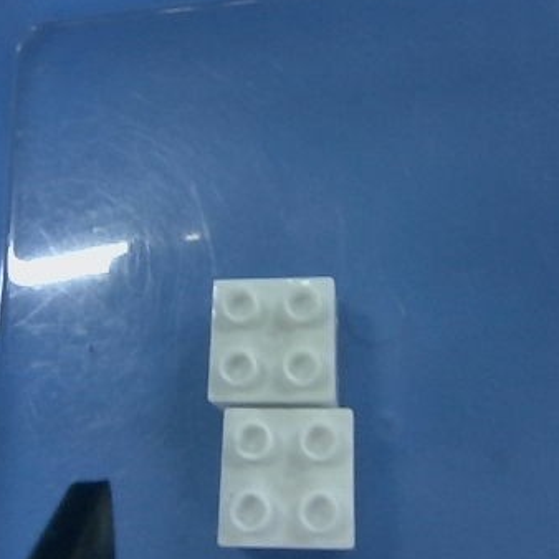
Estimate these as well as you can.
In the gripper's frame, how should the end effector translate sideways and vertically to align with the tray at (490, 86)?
51 millimetres right / 90 millimetres up
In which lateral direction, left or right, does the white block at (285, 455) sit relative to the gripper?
left
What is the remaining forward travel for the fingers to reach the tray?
88 millimetres
